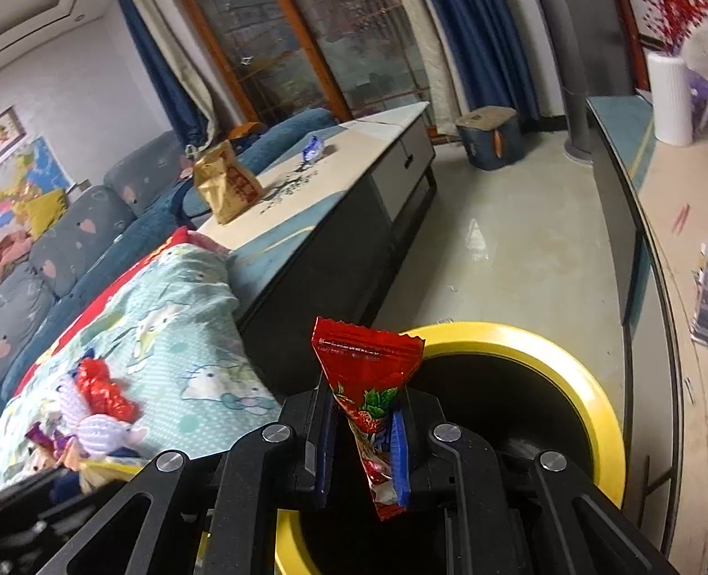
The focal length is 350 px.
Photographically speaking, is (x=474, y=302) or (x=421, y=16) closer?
(x=474, y=302)

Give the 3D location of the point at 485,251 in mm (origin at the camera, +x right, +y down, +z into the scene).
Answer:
(449, -124, 1122)

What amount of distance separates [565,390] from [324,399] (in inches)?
8.36

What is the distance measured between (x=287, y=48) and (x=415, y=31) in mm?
1106

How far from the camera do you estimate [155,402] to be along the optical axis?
0.302 meters

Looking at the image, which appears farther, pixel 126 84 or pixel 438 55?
pixel 126 84

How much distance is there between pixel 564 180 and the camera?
47.93 inches

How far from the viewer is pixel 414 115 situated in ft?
4.100

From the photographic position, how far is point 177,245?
2.091 feet

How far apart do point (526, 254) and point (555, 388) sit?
915 mm

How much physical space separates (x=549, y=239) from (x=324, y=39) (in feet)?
6.644

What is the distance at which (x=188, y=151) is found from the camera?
2421 millimetres

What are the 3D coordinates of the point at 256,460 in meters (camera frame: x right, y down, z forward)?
(-0.022, 0.039, 0.068)

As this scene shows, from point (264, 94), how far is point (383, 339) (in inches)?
116.47

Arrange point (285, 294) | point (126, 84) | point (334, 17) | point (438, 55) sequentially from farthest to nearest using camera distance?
point (126, 84), point (334, 17), point (438, 55), point (285, 294)

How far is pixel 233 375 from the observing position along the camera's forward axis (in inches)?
13.07

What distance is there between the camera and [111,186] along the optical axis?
2368 mm

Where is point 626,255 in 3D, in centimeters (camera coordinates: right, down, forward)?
(52.3, -6.1, 50.8)

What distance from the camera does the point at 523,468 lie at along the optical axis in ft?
0.222

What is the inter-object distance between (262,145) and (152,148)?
1622 mm

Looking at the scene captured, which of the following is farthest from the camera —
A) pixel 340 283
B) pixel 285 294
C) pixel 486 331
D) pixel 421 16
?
pixel 421 16

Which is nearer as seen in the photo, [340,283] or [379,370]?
[379,370]

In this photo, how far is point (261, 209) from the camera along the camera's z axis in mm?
1062
